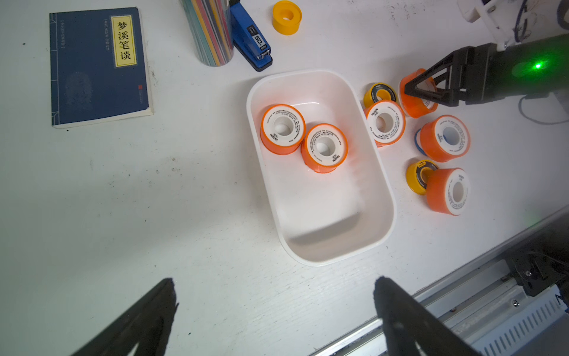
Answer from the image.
Starting from the current fingertip position, how should the arm move in the gripper frame to reach the orange sealing tape spool seen at (283, 126)? In cm, please. Roughly is fine. Positive means right and up and forward. 0, 1, 26
What is the distance that the fingertips are from the white storage box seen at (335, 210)? In cm, please. Roughly is fine. 24
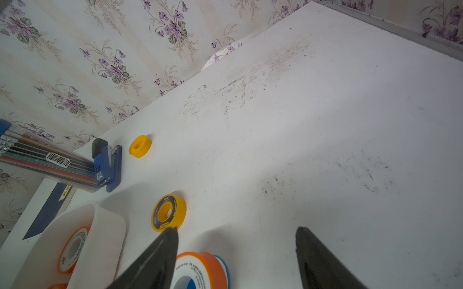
What is the distance that the fingertips are from the black-labelled yellow roll seen at (169, 212)? In cm, please. Roughly is fine. 21
